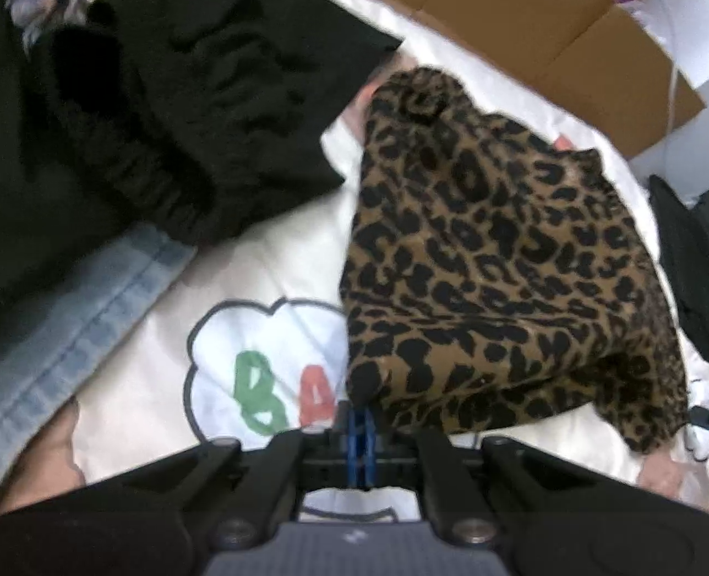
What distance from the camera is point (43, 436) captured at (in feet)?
0.388

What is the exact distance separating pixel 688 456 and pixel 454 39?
0.653m

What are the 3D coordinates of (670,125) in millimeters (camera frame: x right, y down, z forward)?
(530, -283, 483)

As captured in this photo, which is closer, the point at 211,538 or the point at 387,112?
the point at 211,538

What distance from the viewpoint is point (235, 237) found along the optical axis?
18.6 centimetres

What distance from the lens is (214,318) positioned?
0.556ft

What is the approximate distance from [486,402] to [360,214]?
0.402 feet

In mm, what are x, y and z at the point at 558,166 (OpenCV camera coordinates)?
(148, -90, 258)

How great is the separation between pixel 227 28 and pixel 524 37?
1.621 feet

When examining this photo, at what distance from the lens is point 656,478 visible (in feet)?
0.845

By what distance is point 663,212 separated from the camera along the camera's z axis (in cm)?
46.1

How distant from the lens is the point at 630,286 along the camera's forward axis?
22.8cm

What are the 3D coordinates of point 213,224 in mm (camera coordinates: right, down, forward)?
(-57, -26, 156)

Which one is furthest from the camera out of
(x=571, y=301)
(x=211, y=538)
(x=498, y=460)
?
(x=571, y=301)

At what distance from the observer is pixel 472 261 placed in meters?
0.240

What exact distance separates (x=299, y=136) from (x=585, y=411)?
26.9 centimetres

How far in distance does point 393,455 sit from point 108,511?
7.0 cm

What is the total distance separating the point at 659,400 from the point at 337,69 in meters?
0.350

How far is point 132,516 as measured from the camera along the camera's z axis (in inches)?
2.10

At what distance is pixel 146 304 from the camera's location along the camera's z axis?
15.2cm

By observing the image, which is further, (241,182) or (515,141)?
(515,141)

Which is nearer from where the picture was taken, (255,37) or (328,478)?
(328,478)

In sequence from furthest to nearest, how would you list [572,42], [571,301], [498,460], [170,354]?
[572,42] → [571,301] → [170,354] → [498,460]
